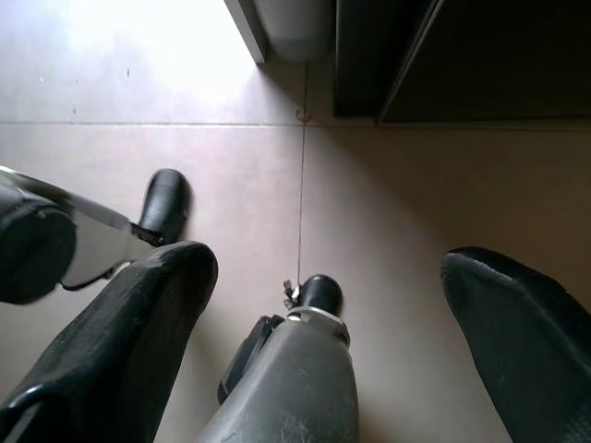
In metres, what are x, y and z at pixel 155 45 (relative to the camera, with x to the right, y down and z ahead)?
(-0.242, -0.295, 0.625)

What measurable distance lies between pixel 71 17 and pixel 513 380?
81.3 cm

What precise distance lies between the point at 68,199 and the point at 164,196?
266 mm

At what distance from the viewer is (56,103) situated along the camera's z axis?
2.121 feet

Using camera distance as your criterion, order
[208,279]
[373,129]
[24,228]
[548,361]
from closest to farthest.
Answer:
[548,361]
[208,279]
[24,228]
[373,129]

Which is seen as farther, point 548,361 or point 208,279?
point 208,279

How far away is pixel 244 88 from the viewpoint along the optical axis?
611 millimetres

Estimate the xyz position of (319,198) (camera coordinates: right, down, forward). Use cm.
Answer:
(3.5, -3.2, 60.2)

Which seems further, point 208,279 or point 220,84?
point 220,84

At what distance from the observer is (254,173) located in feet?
2.005

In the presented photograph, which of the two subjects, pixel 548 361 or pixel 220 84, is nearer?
pixel 548 361

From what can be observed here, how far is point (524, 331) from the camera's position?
2.76 inches

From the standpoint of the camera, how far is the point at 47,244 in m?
0.268

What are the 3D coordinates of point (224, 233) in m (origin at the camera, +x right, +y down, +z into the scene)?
(-0.120, 0.025, 0.613)

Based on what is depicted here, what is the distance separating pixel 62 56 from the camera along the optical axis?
0.644 meters

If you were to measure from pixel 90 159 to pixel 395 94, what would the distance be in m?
0.517

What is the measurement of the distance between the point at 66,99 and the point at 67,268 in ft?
1.596

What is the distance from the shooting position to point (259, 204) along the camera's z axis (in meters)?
0.609

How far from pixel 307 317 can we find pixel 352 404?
10.2 centimetres

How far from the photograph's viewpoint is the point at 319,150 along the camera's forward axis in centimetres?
60.1

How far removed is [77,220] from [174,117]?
334 millimetres

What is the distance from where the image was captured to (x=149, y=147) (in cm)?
62.8

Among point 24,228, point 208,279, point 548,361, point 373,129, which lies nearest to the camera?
point 548,361
